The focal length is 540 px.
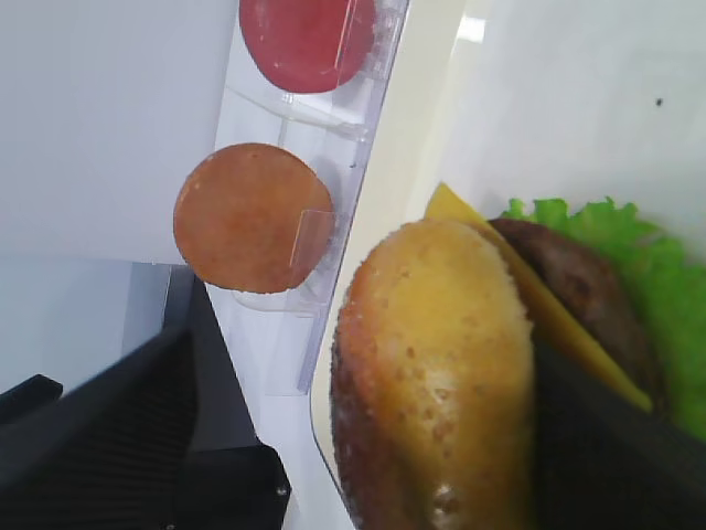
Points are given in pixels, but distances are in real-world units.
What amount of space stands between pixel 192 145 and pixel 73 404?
709 mm

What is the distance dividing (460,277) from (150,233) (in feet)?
2.415

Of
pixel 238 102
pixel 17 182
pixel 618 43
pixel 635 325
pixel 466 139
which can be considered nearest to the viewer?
pixel 635 325

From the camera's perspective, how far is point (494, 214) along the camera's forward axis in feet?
0.713

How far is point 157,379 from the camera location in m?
0.099

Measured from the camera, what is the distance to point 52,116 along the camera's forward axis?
0.674 metres

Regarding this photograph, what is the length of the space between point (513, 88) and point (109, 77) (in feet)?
2.022

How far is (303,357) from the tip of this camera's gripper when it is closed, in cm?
25.5

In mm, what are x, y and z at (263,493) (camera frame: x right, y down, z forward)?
(-74, 195, 433)

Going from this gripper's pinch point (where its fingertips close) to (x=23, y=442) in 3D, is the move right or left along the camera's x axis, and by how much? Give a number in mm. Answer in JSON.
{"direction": "left", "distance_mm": 44}

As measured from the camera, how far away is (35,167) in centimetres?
68.7

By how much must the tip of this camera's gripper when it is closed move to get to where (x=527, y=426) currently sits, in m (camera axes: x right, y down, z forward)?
(0.032, 0.008, -0.023)

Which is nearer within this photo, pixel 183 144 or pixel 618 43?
pixel 618 43

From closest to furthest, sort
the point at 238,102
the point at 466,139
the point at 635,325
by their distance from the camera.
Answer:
1. the point at 635,325
2. the point at 466,139
3. the point at 238,102

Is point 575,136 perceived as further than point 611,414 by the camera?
Yes

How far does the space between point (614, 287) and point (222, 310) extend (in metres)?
0.553

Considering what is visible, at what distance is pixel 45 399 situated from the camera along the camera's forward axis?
382 millimetres

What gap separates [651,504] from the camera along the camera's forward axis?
0.214 ft

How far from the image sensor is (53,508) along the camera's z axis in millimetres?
67

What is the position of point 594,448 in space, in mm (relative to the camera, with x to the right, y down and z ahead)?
(35, 30, 80)

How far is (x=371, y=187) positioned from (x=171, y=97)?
53.8 centimetres

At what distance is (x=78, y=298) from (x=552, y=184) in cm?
120.7

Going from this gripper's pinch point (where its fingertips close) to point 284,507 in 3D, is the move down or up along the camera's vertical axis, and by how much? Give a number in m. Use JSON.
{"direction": "down", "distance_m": 0.176}

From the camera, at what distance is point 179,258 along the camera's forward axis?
79.6 centimetres

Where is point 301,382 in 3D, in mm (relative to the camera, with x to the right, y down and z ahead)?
(-38, 93, 376)

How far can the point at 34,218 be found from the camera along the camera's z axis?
0.708 meters

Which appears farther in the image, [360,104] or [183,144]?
[183,144]
